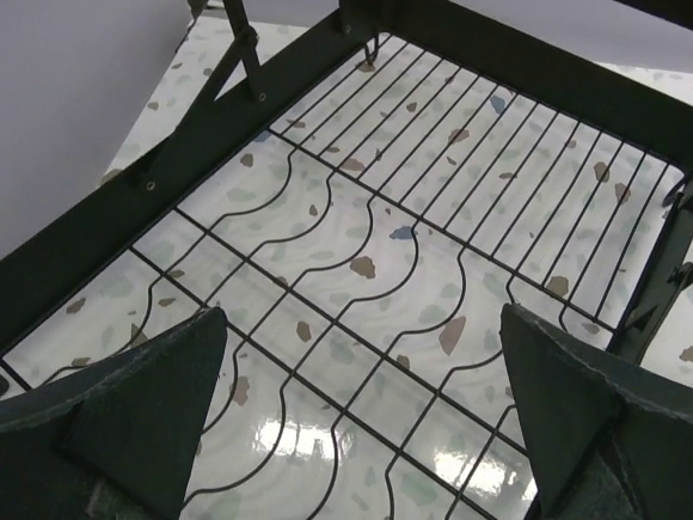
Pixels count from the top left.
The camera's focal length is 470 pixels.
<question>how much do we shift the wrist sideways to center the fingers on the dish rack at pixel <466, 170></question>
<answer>69 millimetres right</answer>
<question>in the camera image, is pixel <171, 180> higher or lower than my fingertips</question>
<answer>higher</answer>
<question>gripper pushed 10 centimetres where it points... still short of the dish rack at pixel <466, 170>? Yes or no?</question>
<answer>yes</answer>
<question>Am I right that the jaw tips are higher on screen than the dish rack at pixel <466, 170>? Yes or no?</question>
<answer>no</answer>
